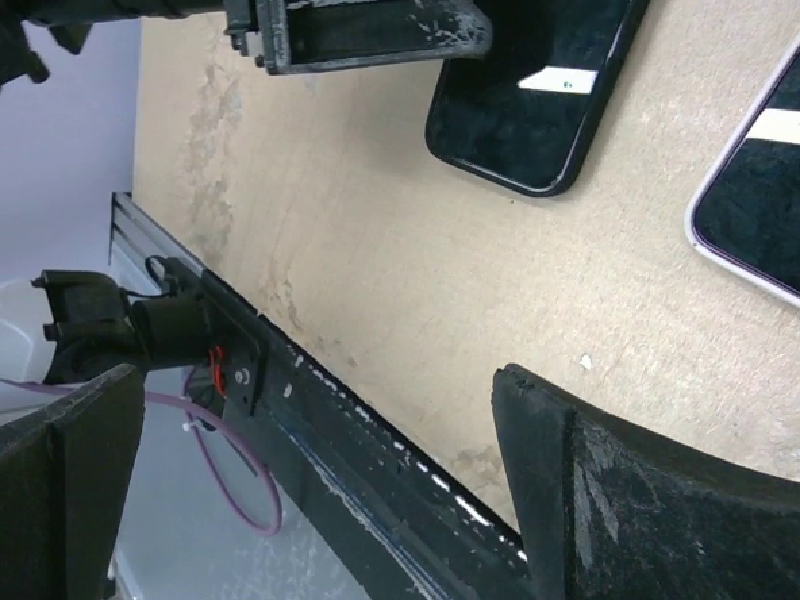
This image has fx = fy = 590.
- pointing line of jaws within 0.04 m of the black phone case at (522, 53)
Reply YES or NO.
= NO
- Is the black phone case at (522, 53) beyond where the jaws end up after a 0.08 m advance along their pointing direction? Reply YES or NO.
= YES
